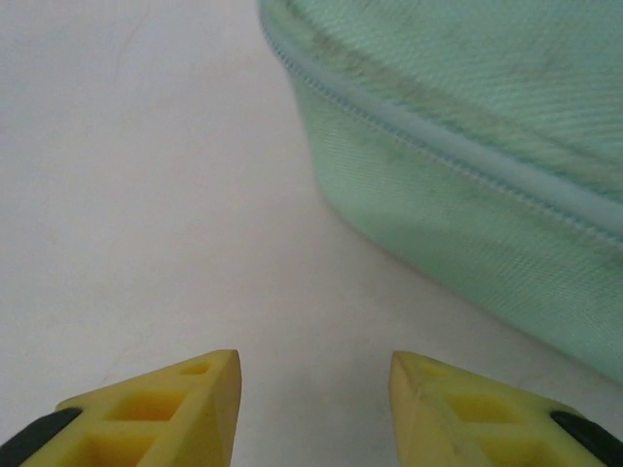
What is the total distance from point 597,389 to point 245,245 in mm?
134

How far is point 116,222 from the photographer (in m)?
0.173

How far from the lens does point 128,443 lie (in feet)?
0.198

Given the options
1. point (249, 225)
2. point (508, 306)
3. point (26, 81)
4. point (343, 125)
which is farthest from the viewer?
point (26, 81)

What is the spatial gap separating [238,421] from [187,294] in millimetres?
53

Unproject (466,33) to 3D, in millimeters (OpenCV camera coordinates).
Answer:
(30, -38, 72)

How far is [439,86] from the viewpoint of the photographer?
0.225 ft

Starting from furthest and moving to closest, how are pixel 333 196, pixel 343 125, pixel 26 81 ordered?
pixel 26 81, pixel 333 196, pixel 343 125

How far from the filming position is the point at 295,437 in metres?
0.131

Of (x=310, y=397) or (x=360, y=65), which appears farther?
(x=310, y=397)

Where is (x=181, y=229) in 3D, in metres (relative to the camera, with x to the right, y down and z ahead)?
(-0.056, -0.002, 0.167)

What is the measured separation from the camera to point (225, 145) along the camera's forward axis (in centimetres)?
18.0

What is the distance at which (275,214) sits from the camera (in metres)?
0.163

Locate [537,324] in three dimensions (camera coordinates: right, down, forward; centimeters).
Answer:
(6.9, 2.8, 11.5)

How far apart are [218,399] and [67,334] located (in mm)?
113

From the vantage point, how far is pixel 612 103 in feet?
0.206

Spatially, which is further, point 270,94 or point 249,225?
point 270,94

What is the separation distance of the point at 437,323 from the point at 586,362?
4.6 cm

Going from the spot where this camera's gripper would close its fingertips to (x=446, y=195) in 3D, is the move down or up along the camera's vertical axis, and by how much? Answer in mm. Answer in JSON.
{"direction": "up", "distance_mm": 42}

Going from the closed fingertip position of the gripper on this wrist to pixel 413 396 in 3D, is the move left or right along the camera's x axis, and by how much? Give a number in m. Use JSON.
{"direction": "right", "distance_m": 0.019}

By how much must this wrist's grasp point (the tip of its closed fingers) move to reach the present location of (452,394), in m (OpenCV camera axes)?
(0.025, -0.003, -0.022)

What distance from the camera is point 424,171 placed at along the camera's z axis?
0.082m

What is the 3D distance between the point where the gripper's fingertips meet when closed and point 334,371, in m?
0.046

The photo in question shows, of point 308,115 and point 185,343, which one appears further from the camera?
point 185,343

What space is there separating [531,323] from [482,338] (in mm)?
20

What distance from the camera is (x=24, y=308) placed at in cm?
16.3

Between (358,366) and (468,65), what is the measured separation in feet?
0.340
